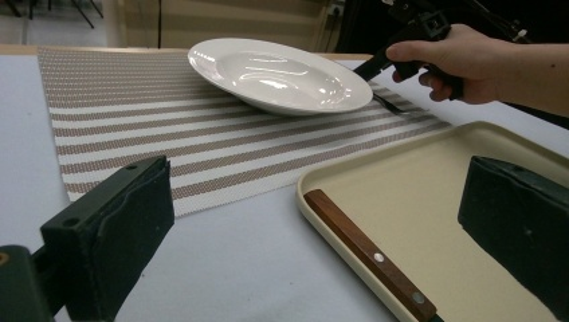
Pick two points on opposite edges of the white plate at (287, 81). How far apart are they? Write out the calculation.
Real size ~ 20.0 cm
Edges: (188, 56), (370, 101)
Apparent size = sqrt((370 - 188)**2 + (101 - 56)**2) = 187 px
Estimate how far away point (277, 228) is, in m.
0.19
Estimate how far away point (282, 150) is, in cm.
26.2
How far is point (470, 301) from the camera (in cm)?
17.2
